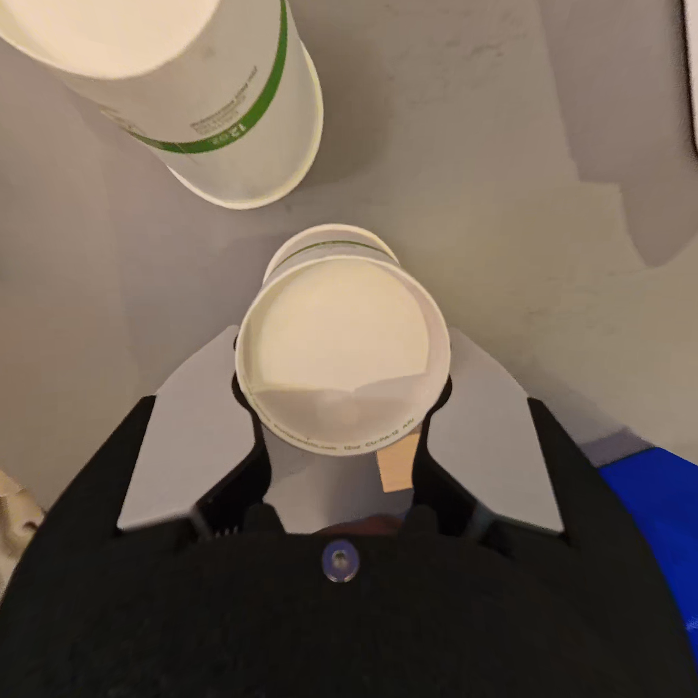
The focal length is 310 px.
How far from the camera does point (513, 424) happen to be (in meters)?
0.080

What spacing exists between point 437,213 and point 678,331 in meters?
0.190

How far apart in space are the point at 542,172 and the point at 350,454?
0.190m

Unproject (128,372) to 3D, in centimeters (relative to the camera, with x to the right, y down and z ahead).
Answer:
(-14.3, 1.5, 19.6)

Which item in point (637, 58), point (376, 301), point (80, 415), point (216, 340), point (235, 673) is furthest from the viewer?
point (80, 415)

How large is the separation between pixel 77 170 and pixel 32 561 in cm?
19.2

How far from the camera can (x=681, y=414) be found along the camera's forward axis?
236mm

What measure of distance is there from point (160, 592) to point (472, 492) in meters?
0.057

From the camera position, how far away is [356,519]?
0.248m

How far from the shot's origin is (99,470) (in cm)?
6.6

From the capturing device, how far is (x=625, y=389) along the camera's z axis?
0.226m

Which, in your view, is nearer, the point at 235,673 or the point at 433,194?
the point at 235,673

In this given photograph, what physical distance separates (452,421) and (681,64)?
239 mm

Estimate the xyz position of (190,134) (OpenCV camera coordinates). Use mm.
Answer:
(-47, -64, 91)

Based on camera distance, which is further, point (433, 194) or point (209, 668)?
point (433, 194)

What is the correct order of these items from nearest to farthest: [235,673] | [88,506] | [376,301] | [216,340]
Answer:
[235,673] → [88,506] → [376,301] → [216,340]

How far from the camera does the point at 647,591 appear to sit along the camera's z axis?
0.050 metres

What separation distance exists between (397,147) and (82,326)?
214mm

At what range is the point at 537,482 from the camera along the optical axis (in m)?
0.066

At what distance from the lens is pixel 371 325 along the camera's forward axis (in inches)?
3.37

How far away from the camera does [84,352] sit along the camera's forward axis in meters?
0.190

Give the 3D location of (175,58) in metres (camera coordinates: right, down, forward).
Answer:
(-0.037, -0.062, 0.064)

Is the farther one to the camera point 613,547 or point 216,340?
point 216,340
